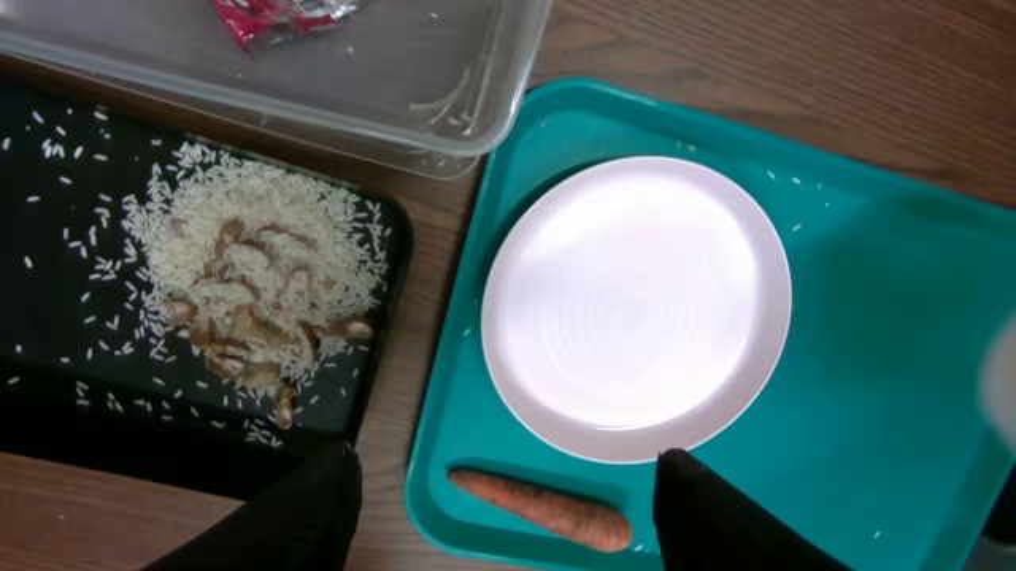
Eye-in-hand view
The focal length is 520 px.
I'd like to know the distance between the carrot at (588, 522) and the red wrapper at (259, 30). I need it in millimetres.
approximately 323 mm
Which is nearer to the camera, would you say: the black tray at (181, 452) or the red wrapper at (259, 30)?
the red wrapper
need width of the pale round plate at (637, 295)
I need it in millimetres.
approximately 186 mm
How far do you reckon the pale round plate at (637, 295) is from the black tray at (181, 452), in millimetres?
approximately 292 mm
